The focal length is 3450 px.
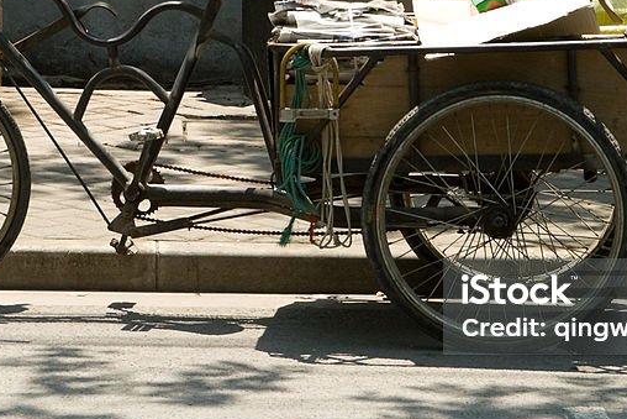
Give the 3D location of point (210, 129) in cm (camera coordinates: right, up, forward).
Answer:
(-59, 46, 1992)

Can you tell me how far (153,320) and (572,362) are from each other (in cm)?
175

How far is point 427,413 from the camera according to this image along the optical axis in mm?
10253

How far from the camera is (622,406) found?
34.6ft

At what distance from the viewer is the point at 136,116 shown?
20.5m

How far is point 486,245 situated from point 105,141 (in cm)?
480

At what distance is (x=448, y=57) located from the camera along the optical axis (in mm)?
11881

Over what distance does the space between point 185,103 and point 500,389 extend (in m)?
11.2

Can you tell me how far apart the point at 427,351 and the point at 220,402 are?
1.57 metres

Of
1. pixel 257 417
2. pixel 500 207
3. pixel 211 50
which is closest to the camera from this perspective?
pixel 257 417

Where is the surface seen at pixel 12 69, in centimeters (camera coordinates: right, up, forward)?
(-113, 52, 1294)

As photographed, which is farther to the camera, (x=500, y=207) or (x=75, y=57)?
(x=75, y=57)

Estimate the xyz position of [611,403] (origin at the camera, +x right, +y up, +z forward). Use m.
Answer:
(0.92, -0.59, 10.60)

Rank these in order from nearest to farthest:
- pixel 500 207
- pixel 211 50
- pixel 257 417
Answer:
pixel 257 417, pixel 500 207, pixel 211 50

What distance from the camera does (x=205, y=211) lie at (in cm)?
1332

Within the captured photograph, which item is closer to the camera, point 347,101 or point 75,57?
point 347,101

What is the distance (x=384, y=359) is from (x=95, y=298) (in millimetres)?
2117

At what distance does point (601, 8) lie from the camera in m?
12.6

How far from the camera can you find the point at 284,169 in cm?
1206

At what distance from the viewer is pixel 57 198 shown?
15.8 metres

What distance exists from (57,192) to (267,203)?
3.83 metres

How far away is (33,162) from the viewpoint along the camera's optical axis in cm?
1753

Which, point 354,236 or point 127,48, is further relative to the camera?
point 127,48
